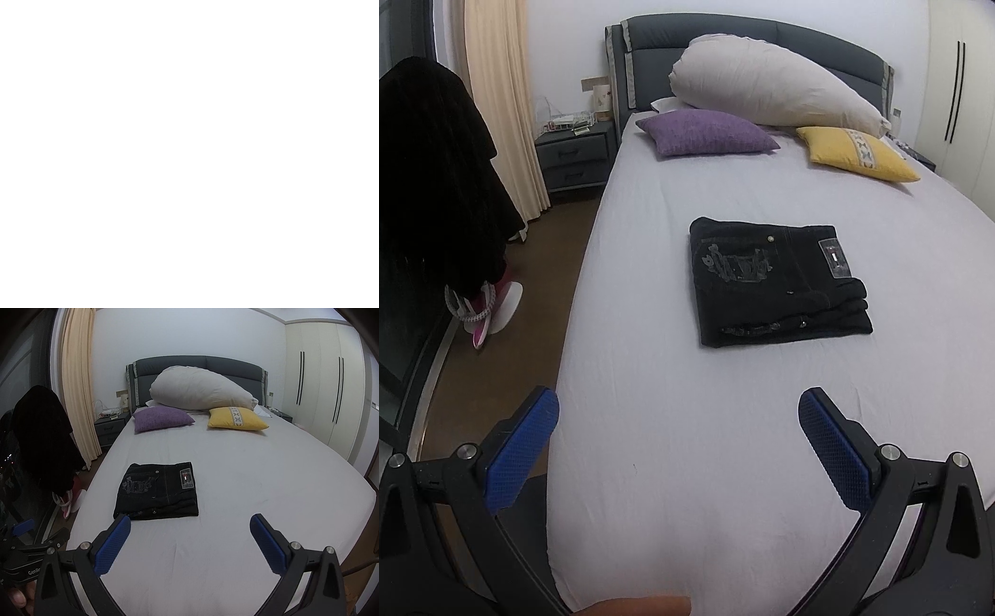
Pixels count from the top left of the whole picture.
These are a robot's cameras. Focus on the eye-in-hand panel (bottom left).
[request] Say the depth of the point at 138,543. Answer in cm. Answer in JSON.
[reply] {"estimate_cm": 34.6}
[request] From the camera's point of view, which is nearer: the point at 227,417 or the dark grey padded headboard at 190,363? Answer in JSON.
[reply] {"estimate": "point at 227,417"}
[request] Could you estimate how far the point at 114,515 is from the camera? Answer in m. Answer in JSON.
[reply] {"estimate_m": 0.388}
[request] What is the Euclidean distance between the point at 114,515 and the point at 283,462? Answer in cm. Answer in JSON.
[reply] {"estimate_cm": 84.0}
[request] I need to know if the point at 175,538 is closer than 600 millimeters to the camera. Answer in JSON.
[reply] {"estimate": true}
